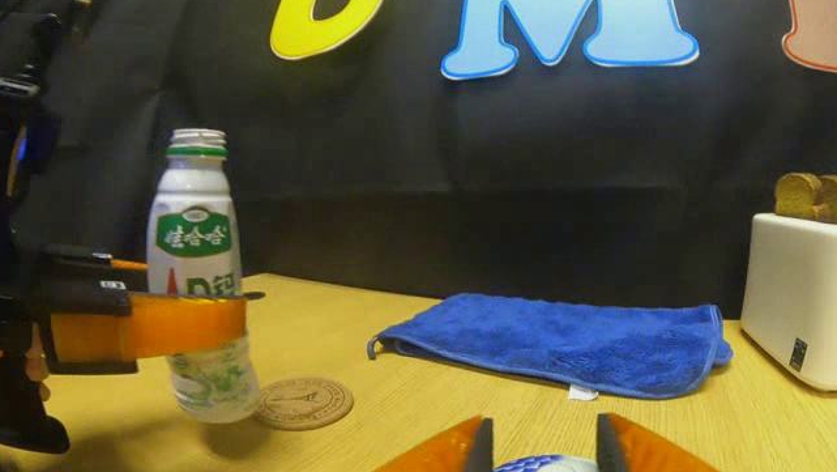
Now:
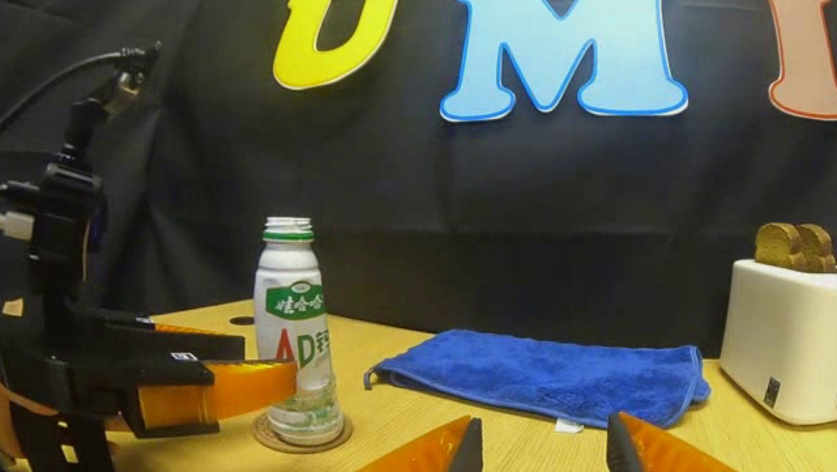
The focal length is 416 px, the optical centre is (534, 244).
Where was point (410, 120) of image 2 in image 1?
[410, 82]
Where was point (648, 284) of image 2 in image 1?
[663, 242]
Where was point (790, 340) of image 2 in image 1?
[817, 297]
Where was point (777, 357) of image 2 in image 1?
[803, 316]
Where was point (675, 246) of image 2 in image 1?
[691, 202]
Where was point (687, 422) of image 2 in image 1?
[709, 388]
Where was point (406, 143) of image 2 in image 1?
[407, 104]
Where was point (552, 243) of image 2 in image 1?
[562, 201]
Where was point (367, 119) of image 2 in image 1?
[366, 83]
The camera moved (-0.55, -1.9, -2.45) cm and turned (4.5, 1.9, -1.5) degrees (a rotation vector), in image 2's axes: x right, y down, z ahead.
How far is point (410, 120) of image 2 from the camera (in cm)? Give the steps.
In image 1: (410, 82)
Lens distortion: too large to triangulate
Estimated depth: about 60.4 cm
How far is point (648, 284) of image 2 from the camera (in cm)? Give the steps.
In image 1: (663, 242)
Lens distortion: small
Without the rotation = (663, 242) rotated by (-4.5, -1.9, 1.5) degrees = (648, 278)
Disparity in y = 278 - 284 = -6 px, too small to triangulate
Estimated depth: about 56.5 cm
